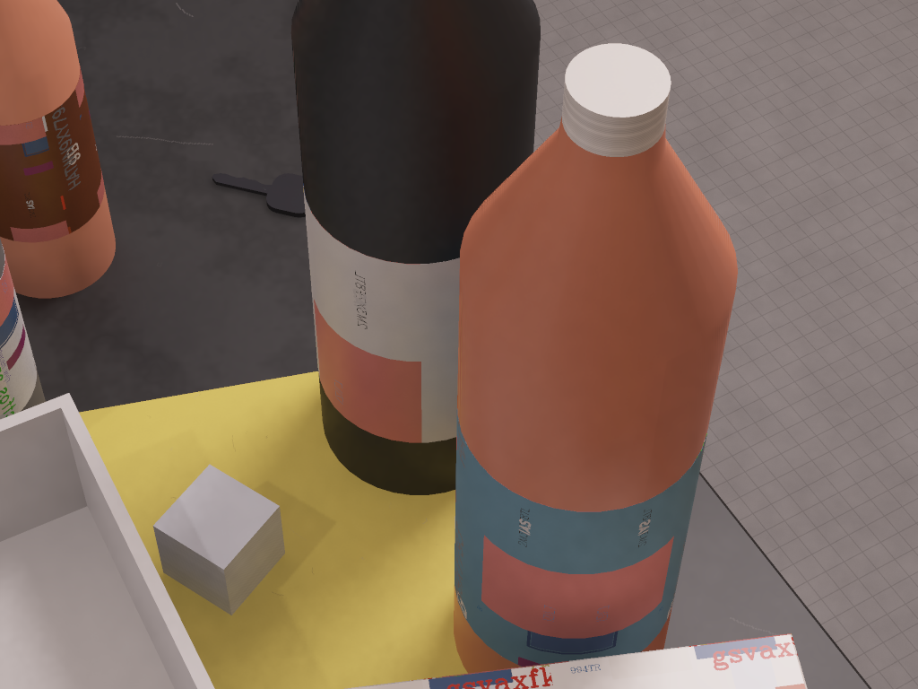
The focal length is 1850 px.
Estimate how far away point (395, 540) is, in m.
0.793
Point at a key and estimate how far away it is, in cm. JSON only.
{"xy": [275, 193], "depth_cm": 91.3}
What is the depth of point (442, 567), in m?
0.785
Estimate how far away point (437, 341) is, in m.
0.723
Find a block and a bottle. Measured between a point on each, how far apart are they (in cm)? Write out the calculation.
Block: pixel (220, 539), depth ≈ 74.9 cm
Bottle: pixel (585, 379), depth ≈ 56.1 cm
Difference in the image plane ≈ 15.2 cm
Depth difference = 74.9 - 56.1 = 18.8 cm
Total distance = sqrt(difference in the image plane^2 + depth difference^2) = sqrt(15.2^2 + 18.8^2) = 24.2 cm
